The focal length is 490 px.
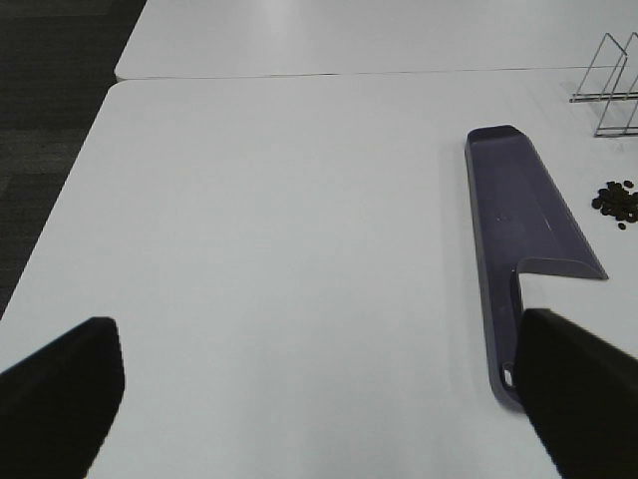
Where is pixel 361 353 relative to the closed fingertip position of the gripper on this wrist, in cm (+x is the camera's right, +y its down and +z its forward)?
(3.6, 8.0, 28.6)

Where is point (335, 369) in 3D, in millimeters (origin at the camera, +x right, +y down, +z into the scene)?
(15, 122, 397)

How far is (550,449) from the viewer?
0.11m

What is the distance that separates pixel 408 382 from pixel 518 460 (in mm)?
91

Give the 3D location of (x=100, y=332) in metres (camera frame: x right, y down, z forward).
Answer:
(-0.047, 0.025, 0.108)

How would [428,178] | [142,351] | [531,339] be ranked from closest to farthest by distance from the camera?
1. [531,339]
2. [142,351]
3. [428,178]

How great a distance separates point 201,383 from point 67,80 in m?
2.00

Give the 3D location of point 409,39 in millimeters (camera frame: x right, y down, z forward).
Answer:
(136, -263, 729)

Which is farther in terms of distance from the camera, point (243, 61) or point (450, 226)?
point (243, 61)

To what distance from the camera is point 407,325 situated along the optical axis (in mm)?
423

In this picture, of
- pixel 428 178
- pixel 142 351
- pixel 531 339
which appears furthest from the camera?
pixel 428 178

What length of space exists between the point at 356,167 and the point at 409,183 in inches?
2.42

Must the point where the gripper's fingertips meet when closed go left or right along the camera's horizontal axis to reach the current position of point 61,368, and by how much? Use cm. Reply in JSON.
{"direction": "left", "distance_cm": 4.8}

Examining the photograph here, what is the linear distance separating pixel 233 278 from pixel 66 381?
0.36m

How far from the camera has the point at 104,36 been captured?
7.378 feet

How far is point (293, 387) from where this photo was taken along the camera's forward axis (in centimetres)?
38.7

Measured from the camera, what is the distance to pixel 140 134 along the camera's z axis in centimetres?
58.7

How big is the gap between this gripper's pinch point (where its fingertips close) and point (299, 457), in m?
0.27

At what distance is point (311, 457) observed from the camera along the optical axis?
0.35 metres

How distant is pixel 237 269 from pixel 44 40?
2268 millimetres

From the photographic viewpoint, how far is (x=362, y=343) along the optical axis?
41.2 cm

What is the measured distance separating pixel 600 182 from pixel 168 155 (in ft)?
1.57

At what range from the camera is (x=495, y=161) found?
549 mm

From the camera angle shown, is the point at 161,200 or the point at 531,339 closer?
the point at 531,339

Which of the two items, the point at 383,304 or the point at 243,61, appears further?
the point at 243,61

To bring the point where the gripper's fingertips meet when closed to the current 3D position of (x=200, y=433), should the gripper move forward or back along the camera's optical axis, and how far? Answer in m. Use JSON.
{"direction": "forward", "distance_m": 0.245}

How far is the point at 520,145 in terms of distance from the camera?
0.56 m
